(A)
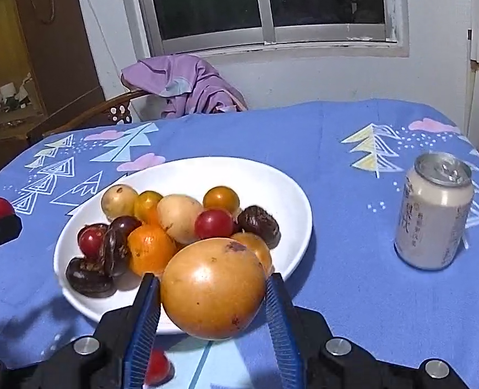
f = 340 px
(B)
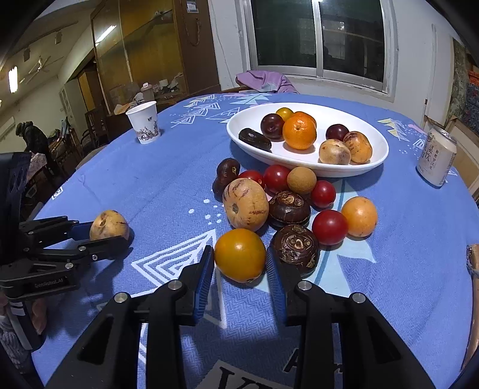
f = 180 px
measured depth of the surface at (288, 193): 16.8cm.
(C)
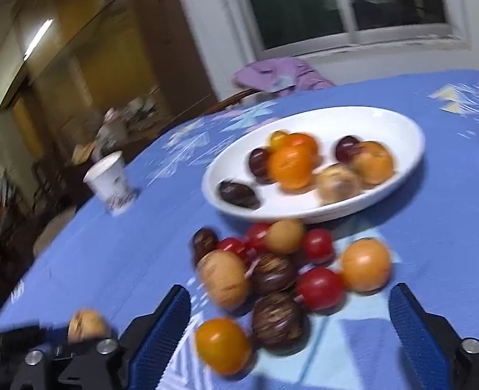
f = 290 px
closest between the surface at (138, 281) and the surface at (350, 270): The surface at (350, 270).
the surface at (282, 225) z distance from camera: 21.7cm.
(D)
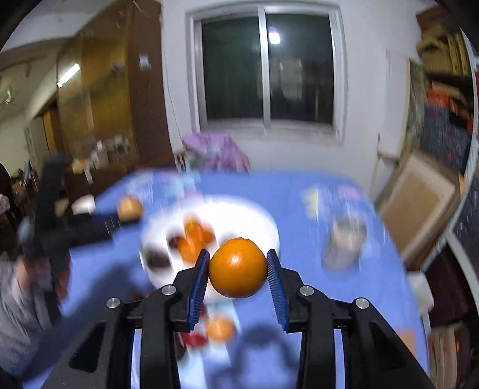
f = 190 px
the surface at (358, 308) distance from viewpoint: 5.9cm.
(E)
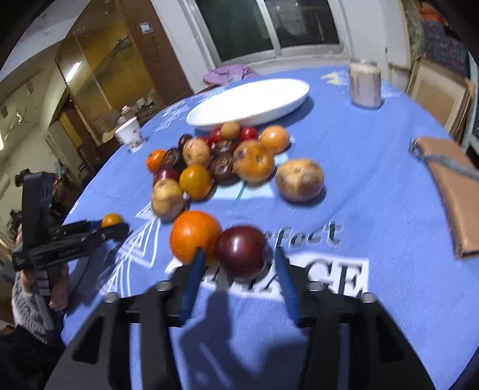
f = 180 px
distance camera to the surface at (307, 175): 14.6cm.
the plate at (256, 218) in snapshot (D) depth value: 39.0cm.
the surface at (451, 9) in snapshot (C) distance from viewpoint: 87.4cm.
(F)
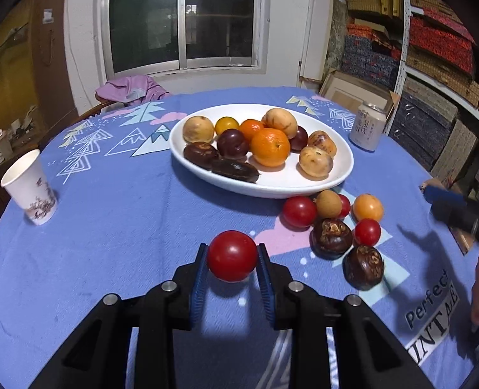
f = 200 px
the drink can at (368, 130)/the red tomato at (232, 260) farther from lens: The drink can.
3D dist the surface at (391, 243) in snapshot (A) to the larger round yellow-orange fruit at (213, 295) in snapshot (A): 25.4cm.
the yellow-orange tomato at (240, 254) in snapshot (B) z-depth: 11.5cm.
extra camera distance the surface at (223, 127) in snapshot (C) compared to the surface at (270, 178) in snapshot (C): 29.5cm.
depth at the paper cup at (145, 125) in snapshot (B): 32.7cm.
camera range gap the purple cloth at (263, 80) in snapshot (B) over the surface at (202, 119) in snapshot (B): 54.3cm.
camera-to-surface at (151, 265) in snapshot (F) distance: 14.6cm.
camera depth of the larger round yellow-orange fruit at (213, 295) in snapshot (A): 11.0cm.
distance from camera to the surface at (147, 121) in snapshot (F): 36.2cm.
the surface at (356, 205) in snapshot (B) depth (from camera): 14.0cm.
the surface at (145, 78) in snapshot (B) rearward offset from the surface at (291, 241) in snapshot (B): 107.3cm.
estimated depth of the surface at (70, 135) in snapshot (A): 68.7cm.
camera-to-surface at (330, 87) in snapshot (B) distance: 101.4cm.
